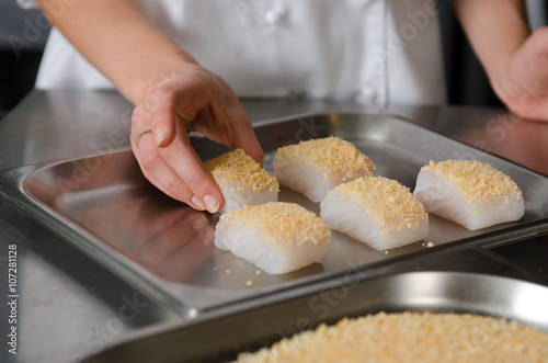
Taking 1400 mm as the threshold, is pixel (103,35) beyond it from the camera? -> no
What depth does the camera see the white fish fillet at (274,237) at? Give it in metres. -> 0.580 m
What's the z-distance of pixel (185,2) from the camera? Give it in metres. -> 0.837 m
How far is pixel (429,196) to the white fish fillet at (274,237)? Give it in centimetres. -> 13.4 cm
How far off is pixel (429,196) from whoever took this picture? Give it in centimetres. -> 66.0 cm
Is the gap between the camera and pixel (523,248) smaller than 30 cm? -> no
